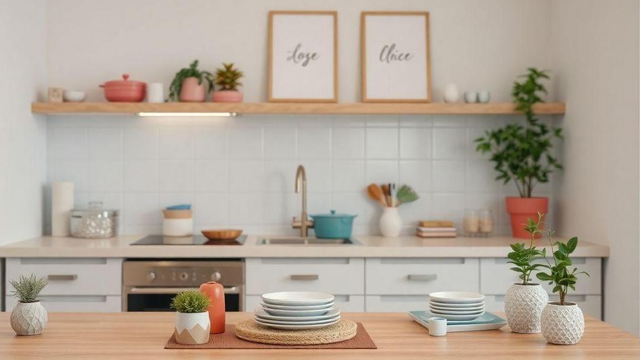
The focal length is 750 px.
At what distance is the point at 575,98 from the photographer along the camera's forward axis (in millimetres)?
4107

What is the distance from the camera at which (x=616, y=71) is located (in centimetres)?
366

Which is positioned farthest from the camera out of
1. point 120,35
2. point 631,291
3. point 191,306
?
point 120,35

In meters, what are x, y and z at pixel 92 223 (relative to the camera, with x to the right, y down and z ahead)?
(-1.21, 0.23, 3.97)

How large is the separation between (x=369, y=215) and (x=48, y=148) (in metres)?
1.90

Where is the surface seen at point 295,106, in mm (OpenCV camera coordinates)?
(-133, -400, 4071)

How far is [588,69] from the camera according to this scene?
13.0 ft

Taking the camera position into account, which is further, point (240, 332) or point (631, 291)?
point (631, 291)

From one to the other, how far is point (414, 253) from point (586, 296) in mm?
889

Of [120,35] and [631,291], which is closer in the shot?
[631,291]

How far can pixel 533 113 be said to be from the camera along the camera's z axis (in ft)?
13.7

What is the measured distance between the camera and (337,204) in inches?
173

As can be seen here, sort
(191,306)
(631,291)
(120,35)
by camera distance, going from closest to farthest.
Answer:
1. (191,306)
2. (631,291)
3. (120,35)

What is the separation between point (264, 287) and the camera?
3683 mm

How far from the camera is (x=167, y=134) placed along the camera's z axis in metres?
4.32

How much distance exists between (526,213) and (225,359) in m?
2.71

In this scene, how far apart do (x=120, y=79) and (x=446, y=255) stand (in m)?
2.05

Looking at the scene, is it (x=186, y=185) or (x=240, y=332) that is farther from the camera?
(x=186, y=185)

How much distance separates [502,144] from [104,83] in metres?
2.32

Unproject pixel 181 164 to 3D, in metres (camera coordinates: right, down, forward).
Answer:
(-0.80, -0.09, 4.33)

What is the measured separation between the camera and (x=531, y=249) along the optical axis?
2150 millimetres

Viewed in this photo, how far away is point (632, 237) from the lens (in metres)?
3.52

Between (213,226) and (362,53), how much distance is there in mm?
1316
